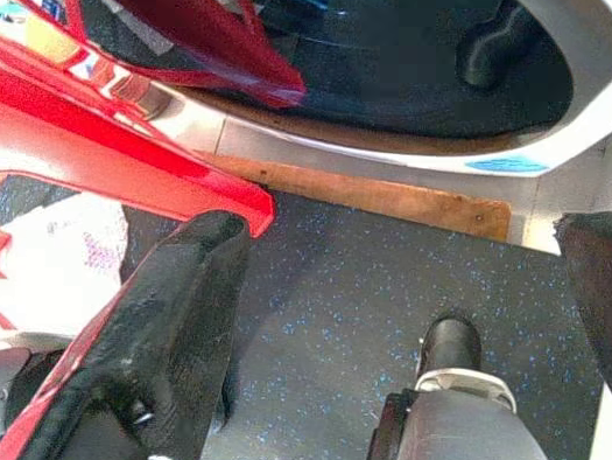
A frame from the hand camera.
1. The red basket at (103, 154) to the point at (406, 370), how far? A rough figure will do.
Around 44 cm
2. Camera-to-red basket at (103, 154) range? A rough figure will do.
Around 39 cm
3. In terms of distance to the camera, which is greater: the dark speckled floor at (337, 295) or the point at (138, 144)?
The dark speckled floor at (337, 295)
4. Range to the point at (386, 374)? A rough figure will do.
Around 60 cm
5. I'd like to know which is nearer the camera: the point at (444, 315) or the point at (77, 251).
The point at (444, 315)
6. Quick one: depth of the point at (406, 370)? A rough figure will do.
Around 60 cm
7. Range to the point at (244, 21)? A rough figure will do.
Around 52 cm
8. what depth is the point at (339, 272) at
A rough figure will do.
Around 63 cm
